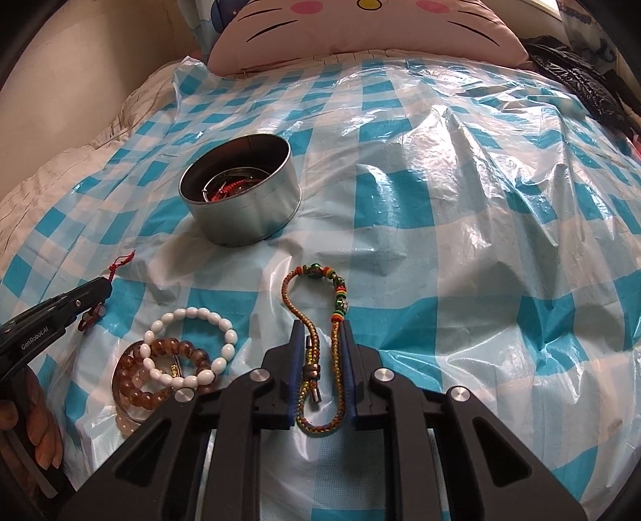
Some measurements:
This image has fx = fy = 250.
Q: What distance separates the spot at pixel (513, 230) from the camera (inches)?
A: 5 inches.
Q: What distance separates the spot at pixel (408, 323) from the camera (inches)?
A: 5 inches.
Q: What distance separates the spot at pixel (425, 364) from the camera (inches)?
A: 4 inches.
